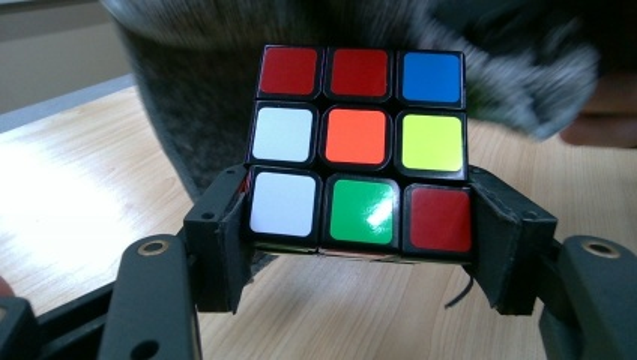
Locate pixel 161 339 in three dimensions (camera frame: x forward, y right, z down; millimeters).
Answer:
(48, -23, 24)

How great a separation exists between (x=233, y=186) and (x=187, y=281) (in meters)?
0.03

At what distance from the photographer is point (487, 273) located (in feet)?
0.26

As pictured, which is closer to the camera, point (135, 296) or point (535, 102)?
point (135, 296)

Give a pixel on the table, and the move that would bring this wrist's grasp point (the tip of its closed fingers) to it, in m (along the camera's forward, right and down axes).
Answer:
(83, 203), offset (0.147, -0.199, 0.011)

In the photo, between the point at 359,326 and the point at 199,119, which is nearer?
the point at 199,119

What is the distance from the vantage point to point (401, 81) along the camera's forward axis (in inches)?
3.58

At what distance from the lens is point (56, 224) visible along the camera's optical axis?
0.24 metres

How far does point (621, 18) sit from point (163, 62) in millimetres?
165

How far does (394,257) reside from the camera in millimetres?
83

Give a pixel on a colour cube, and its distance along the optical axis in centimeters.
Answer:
(359,147), 8.9 centimeters

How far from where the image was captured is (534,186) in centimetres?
26.3

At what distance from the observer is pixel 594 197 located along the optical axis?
0.821 ft

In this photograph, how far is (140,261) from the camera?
65mm

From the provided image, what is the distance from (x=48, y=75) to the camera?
1293 millimetres

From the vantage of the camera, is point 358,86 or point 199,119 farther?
point 199,119

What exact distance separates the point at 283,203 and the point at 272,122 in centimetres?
2.4

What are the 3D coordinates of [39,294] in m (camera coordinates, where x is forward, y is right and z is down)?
(0.193, -0.166, 0.068)

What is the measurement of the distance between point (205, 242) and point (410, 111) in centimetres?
6.3
